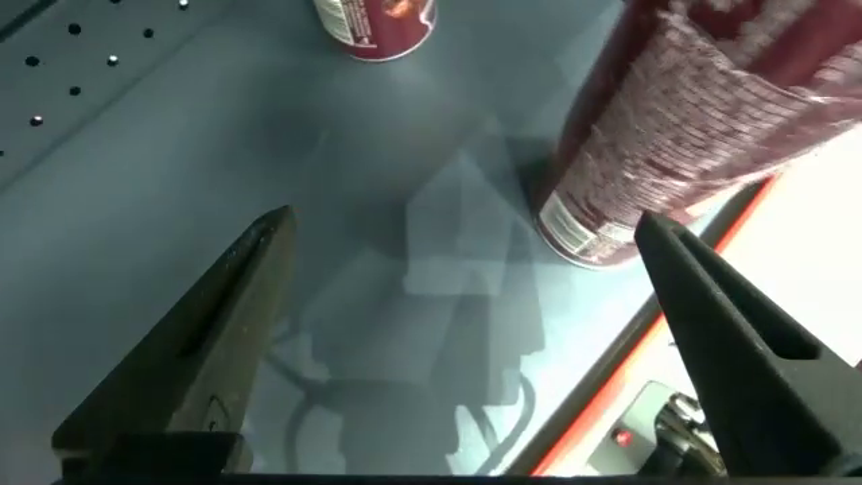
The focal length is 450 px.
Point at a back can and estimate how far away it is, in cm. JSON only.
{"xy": [377, 20], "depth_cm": 22.4}
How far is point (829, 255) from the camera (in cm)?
22.0
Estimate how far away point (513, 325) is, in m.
0.210
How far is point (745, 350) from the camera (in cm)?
8.2
